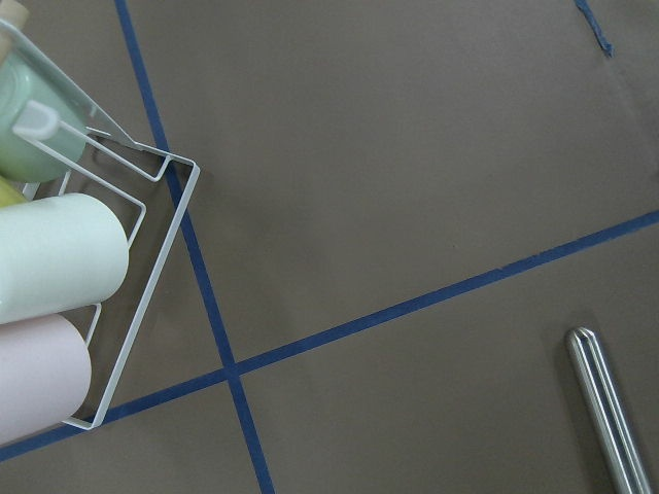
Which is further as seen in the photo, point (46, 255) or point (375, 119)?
point (375, 119)

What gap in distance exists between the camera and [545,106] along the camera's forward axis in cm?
41.8

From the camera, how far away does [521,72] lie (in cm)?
42.5

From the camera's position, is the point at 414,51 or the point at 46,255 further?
the point at 414,51

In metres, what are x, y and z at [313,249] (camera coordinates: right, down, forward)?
(-0.014, 0.000, 0.399)

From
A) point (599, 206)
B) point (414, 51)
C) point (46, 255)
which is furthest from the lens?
point (414, 51)

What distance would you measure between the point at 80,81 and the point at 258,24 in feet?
0.555

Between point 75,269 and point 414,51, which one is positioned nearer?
point 75,269

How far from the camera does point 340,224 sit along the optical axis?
0.403 m

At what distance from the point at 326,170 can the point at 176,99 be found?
5.88 inches

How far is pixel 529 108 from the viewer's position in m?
0.418

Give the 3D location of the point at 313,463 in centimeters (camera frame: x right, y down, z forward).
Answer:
(-1.3, 16.5, 36.9)

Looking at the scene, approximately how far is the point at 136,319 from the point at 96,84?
8.52 inches

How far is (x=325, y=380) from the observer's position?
1.247ft

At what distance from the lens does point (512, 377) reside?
14.87 inches

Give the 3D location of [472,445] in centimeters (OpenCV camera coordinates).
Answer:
(11.0, 15.1, 36.9)

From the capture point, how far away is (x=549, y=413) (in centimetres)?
37.2

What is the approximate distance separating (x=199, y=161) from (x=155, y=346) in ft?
0.524

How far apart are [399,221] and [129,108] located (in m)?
0.258

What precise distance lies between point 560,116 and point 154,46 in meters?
0.367

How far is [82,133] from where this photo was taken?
33.5 centimetres

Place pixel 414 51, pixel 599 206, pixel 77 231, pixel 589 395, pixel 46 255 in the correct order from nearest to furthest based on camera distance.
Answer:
pixel 46 255
pixel 77 231
pixel 589 395
pixel 599 206
pixel 414 51

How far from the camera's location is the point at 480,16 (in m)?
0.436
